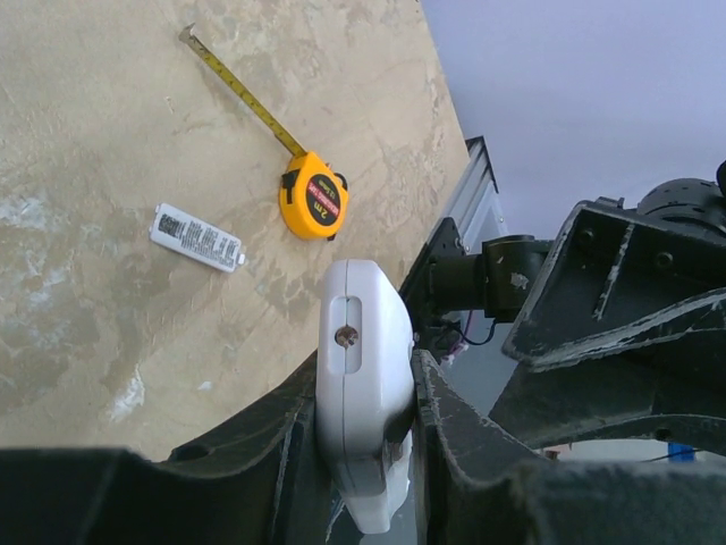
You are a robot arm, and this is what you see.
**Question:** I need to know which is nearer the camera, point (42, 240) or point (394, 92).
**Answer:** Point (42, 240) is the nearer one.

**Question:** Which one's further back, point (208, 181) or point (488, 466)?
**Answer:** Point (208, 181) is the farther one.

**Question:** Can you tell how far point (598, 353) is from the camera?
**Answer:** Roughly 15.4 cm.

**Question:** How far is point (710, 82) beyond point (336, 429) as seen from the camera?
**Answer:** Around 46.5 cm deeper.

